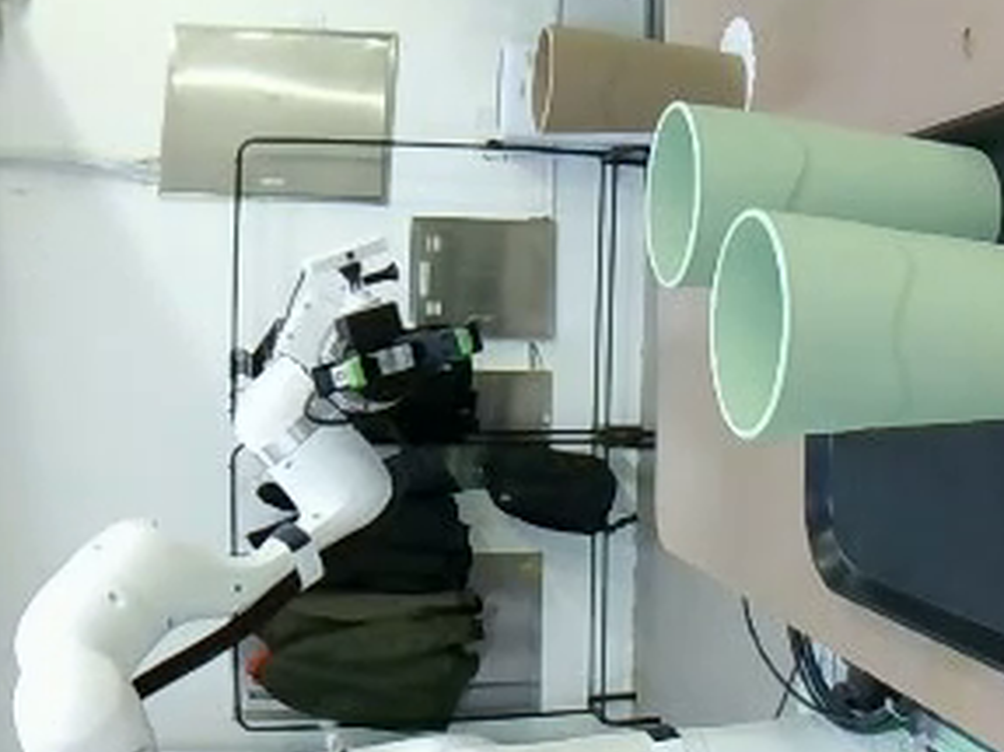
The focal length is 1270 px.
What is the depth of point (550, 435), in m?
4.394
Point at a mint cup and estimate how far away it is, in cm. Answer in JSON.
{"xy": [848, 323], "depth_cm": 44.5}
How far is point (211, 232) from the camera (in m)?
4.067
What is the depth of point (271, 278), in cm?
413.5
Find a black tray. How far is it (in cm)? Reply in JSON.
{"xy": [988, 533], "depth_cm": 61.3}
